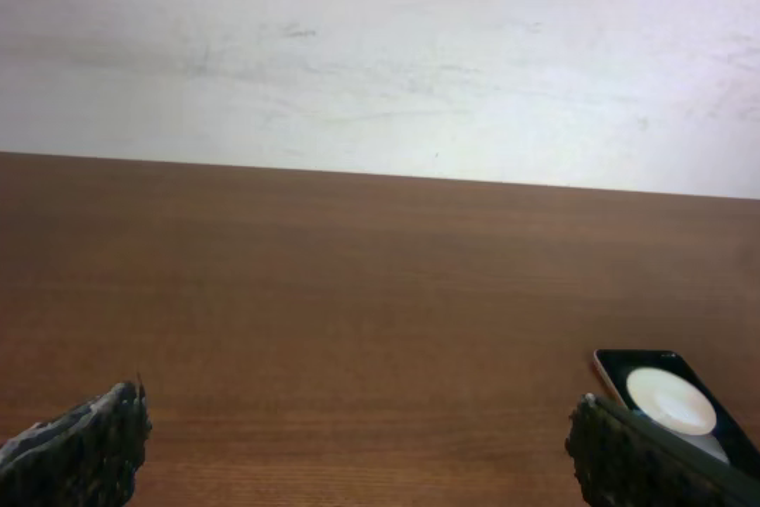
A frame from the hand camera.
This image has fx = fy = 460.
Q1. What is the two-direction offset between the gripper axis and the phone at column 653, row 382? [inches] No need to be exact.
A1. 8 in to the right, 6 in down

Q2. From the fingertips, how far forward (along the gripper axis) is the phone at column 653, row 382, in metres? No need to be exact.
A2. 0.19 m

